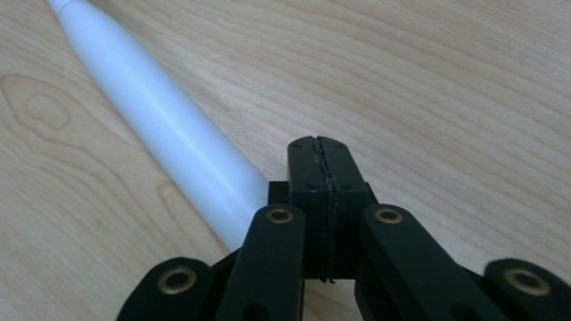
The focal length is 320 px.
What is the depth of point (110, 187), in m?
0.131
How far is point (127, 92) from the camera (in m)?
0.134
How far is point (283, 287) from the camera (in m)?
0.051
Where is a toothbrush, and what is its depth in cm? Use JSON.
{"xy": [222, 183], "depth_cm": 9.6}
